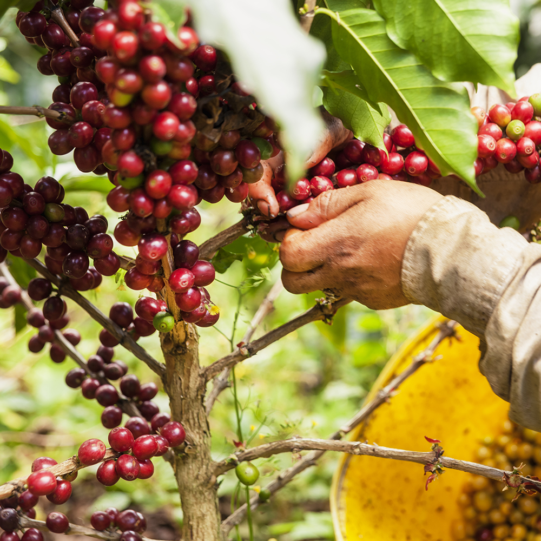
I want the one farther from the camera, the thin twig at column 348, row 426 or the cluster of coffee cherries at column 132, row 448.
The thin twig.
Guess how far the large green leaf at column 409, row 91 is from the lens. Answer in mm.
It's 435 mm away.
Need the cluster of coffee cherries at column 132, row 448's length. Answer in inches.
Maybe 3.9 in.
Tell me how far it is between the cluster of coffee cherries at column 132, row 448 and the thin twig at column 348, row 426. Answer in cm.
Close to 21.5 cm.
